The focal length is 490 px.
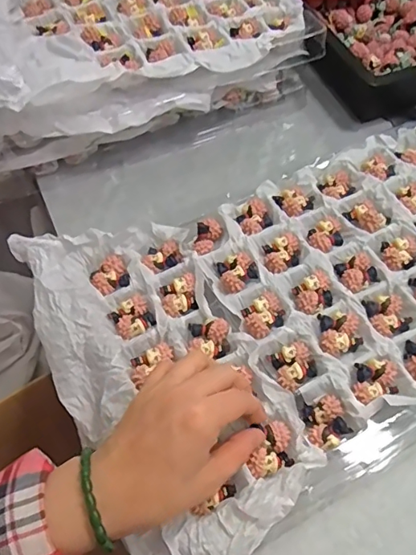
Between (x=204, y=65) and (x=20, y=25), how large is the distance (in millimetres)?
210

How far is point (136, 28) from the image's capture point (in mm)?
531

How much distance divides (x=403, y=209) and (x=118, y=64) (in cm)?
30.8

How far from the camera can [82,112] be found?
1.629 feet

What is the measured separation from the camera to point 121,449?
0.28 meters

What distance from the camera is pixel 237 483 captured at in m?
0.32

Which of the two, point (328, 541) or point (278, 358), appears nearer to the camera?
point (328, 541)

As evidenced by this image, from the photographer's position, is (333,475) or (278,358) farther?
(278,358)

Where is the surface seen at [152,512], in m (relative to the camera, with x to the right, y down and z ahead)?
(-0.030, 0.129, 0.265)

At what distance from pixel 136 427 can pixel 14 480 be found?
2.99 inches

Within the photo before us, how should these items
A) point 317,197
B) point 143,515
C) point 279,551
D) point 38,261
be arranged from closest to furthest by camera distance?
point 143,515 < point 279,551 < point 38,261 < point 317,197

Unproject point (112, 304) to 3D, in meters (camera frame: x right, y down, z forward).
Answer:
(-0.078, 0.023, 0.404)

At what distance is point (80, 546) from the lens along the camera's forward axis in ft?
0.85

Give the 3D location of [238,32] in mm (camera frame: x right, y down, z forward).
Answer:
(33, -263, 535)

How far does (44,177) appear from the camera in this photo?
0.54 meters

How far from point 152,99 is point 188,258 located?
0.608ft

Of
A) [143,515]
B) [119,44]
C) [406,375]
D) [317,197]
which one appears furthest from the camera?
[119,44]

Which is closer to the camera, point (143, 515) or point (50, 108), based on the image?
point (143, 515)

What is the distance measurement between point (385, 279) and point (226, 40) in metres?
0.30

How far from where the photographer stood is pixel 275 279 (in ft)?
1.35

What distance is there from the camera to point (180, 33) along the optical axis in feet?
1.73

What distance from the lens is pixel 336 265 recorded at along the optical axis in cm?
42.6

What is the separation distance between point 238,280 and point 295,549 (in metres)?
0.20
